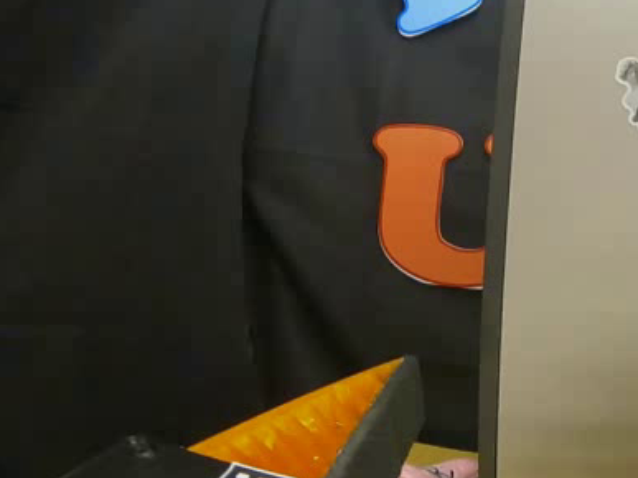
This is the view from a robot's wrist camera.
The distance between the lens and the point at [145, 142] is 772 mm.
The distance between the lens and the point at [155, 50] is 753 mm.
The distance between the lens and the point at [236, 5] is 848 mm.
